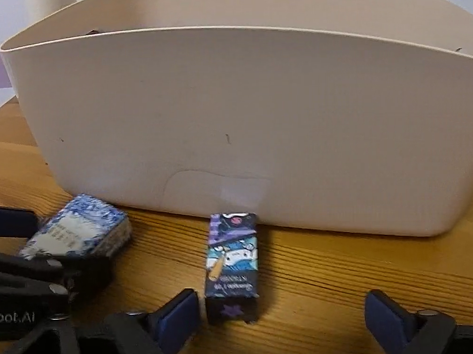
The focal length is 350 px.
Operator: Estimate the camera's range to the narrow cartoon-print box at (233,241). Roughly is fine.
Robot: 17 centimetres.
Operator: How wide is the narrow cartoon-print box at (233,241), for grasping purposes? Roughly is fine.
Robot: Approximately 2 centimetres.
